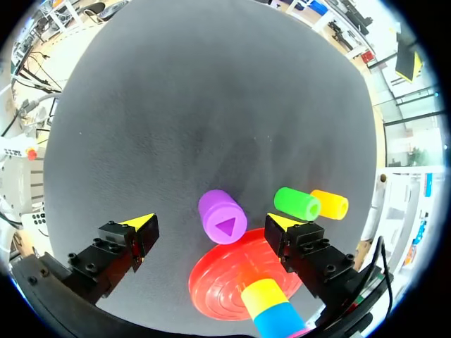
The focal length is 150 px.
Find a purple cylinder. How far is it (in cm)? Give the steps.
Location: (223, 217)
Edges: (204, 230), (237, 203)
Span in the image = sqrt((237 - 204)^2 + (230 - 203)^2) = 43 px
Real span: about 2.9 cm
Depth = focal length * real span / span in the image = 150 * 2.9 / 43 = 10.1 cm
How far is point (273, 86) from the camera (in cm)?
15.8
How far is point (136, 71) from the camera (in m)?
0.135
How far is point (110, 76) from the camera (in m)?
0.130
